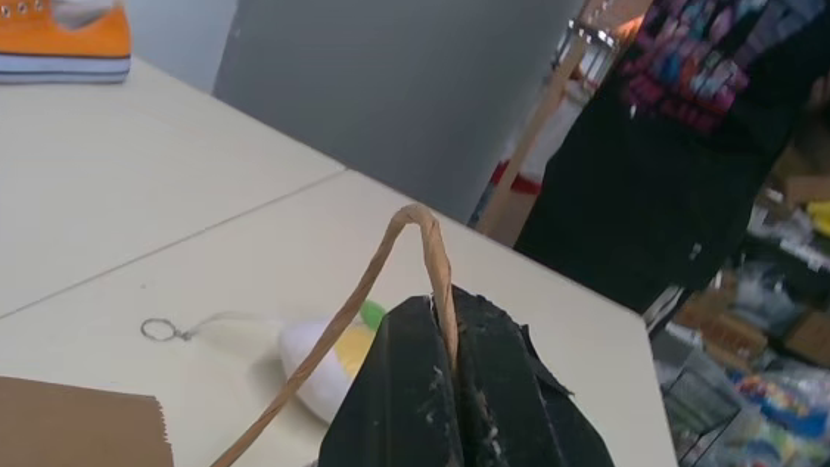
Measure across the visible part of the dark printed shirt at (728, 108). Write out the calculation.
Physical size ≈ 27.4 cm
Edge pixels: (630, 38), (783, 148)
Size in pixels = √((783 − 630)² + (148 − 38)²) = 188 px
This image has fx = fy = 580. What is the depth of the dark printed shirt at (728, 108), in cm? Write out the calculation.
Distance = focal length × physical size / size in pixels = 580 × 27.4 / 188 = 84.5 cm
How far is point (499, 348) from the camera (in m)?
0.07
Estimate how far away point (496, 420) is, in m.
0.06
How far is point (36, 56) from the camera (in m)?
0.51
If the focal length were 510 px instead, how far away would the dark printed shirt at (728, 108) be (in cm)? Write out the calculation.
Distance = focal length × physical size / size in pixels = 510 × 27.4 / 188 = 74.3 cm
